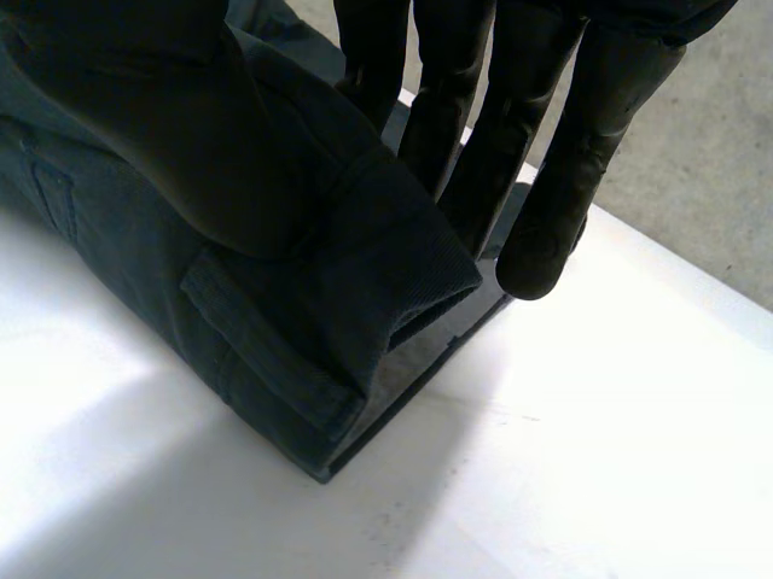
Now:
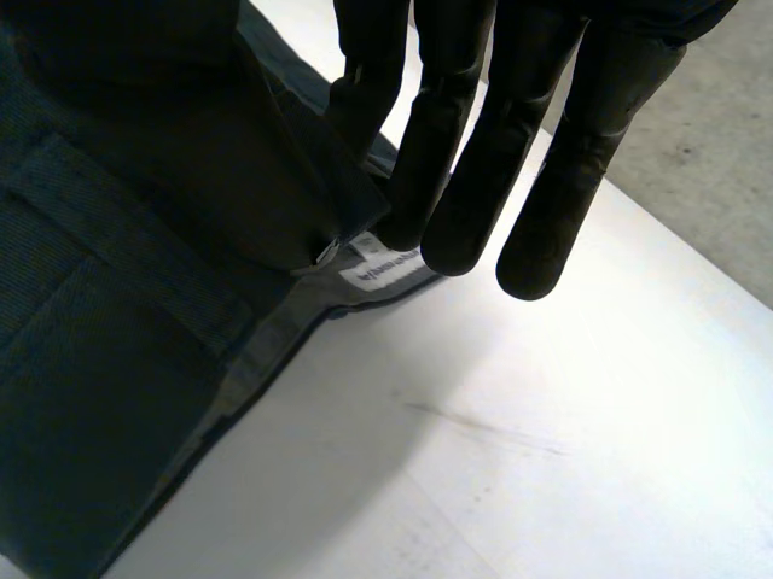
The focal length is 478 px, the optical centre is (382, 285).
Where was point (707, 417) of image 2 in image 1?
[680, 378]
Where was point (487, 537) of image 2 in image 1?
[468, 510]
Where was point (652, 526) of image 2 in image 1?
[644, 484]
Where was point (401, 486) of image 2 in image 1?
[365, 465]
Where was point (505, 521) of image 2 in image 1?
[487, 492]
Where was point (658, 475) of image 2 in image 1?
[642, 435]
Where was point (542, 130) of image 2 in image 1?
hidden
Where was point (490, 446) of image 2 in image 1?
[462, 418]
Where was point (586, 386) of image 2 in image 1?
[555, 355]
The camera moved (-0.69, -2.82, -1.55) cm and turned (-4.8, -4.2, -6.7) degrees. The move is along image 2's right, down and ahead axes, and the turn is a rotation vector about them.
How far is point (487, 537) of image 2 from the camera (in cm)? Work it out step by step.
Match in image 1: (468, 510)
Lens distortion: small
Corrected for the turn = (468, 510) rotated by (4.8, 4.2, 6.7) degrees = (477, 476)
Shift in y = 476 - 537 = -61 px
Pixels from centre = 476 - 285 = 191 px
Depth = (focal length * move down - pixels from centre * move ahead) / shift = (478 * (-2.82) - 191 * (-1.55)) / (-61) = (-1347.96 - (-296.05)) / (-61) = -1051.91 / (-61) = 17.2 cm
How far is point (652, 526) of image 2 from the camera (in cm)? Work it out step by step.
Match in image 1: (644, 484)
Lens distortion: small
Corrected for the turn = (644, 484) rotated by (4.8, 4.2, 6.7) degrees = (658, 477)
Shift in y = 477 - 526 = -49 px
Pixels from centre = 477 - 285 = 192 px
Depth = (focal length * move down - pixels from centre * move ahead) / shift = (478 * (-2.82) - 192 * (-1.55)) / (-49) = (-1347.96 - (-297.6)) / (-49) = -1050.36 / (-49) = 21.4 cm
